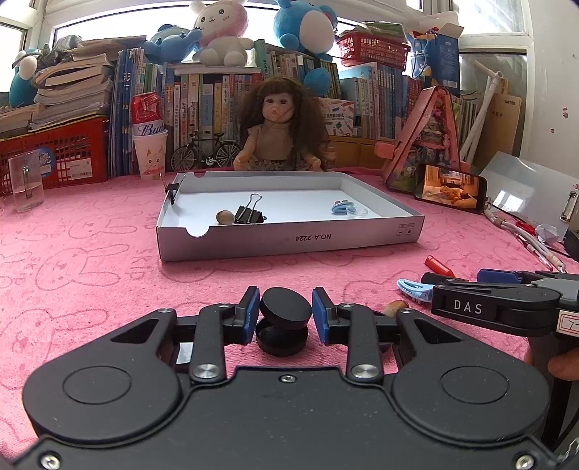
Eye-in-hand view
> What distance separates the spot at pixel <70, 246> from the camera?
23.5 cm.
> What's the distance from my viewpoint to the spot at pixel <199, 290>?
20.4 cm.
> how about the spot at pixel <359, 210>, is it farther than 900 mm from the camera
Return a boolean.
False
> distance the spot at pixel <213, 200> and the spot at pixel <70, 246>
22.1 cm.
